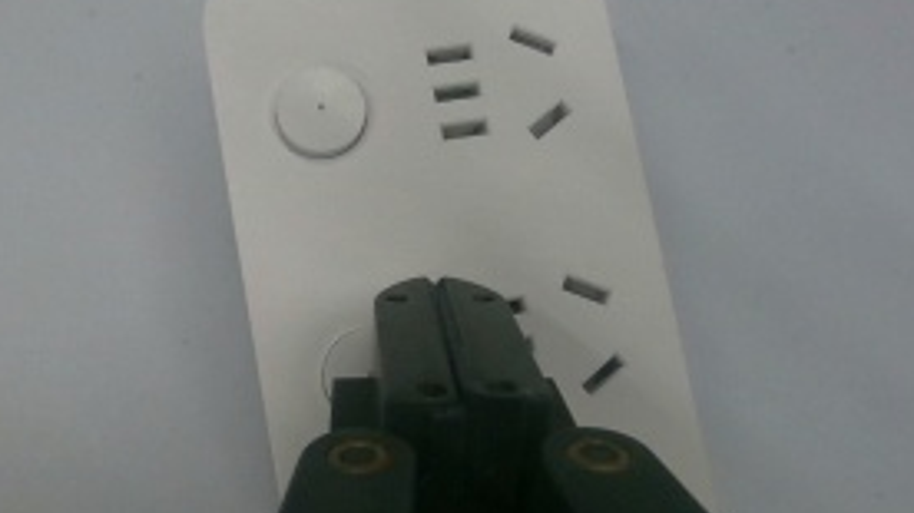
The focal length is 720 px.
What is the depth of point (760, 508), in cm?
14.6
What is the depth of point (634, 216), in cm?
11.5
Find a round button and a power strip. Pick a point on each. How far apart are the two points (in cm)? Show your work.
Round button: at (319, 110), depth ≈ 11.2 cm
Power strip: at (399, 180), depth ≈ 11.2 cm
Offset across the image ≈ 1.6 cm
Depth offset = 11.2 - 11.2 = 0.0 cm
Total distance = sqrt(offset across the image^2 + depth offset^2) = sqrt(1.6^2 + 0.0^2) = 1.6 cm
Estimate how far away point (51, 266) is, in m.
0.139
